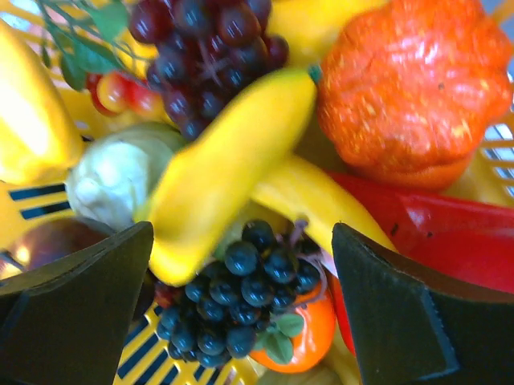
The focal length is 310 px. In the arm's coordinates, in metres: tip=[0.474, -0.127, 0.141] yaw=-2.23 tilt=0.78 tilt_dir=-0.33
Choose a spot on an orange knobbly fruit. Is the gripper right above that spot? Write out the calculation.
Orange knobbly fruit: at (409, 88)
Going straight down, the gripper lands at: (259, 218)
Error right in the picture ~ 0.070 m
Error up in the picture ~ 0.063 m
Picture right, in the arm's axes = (cos(yaw), sin(yaw)) = (cos(-2.23), sin(-2.23)) = (-0.612, -0.790)
Picture up, in the arm's axes = (-sin(yaw), cos(yaw)) = (0.790, -0.612)
Move = error right * picture right + error up * picture up = 0.070 * (-0.612, -0.790) + 0.063 * (0.790, -0.612) = (0.007, -0.094) m
Target = tip + move = (0.474, -0.127) + (0.007, -0.094) = (0.481, -0.221) m
Distance to move = sqrt(0.007**2 + (-0.094)**2) = 0.094 m
Lined up (within 0.02 m)? 0.094 >= 0.02, so no
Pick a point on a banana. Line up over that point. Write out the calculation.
Banana: at (229, 164)
Going straight down, the gripper lands at: (259, 218)
Error right in the picture ~ -0.003 m
Error up in the picture ~ 0.032 m
Picture right, in the arm's axes = (cos(yaw), sin(yaw)) = (cos(-2.23), sin(-2.23)) = (-0.612, -0.790)
Picture up, in the arm's axes = (-sin(yaw), cos(yaw)) = (0.790, -0.612)
Move = error right * picture right + error up * picture up = -0.003 * (-0.612, -0.790) + 0.032 * (0.790, -0.612) = (0.027, -0.017) m
Target = tip + move = (0.474, -0.127) + (0.027, -0.017) = (0.501, -0.144) m
Distance to move = sqrt(0.027**2 + (-0.017)**2) = 0.032 m
Lined up before moving (within 0.02 m)? 0.032 >= 0.02, so no
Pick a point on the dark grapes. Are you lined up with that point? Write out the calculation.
Dark grapes: at (241, 301)
Going straight down, the gripper lands at: (259, 218)
Error right in the picture ~ -0.007 m
Error up in the picture ~ -0.046 m
Picture right, in the arm's axes = (cos(yaw), sin(yaw)) = (cos(-2.23), sin(-2.23)) = (-0.612, -0.790)
Picture up, in the arm's axes = (-sin(yaw), cos(yaw)) = (0.790, -0.612)
Move = error right * picture right + error up * picture up = -0.007 * (-0.612, -0.790) + (-0.046) * (0.790, -0.612) = (-0.032, 0.034) m
Target = tip + move = (0.474, -0.127) + (-0.032, 0.034) = (0.442, -0.093) m
Distance to move = sqrt((-0.032)**2 + 0.034**2) = 0.047 m
Lined up (within 0.02 m)? 0.047 >= 0.02, so no
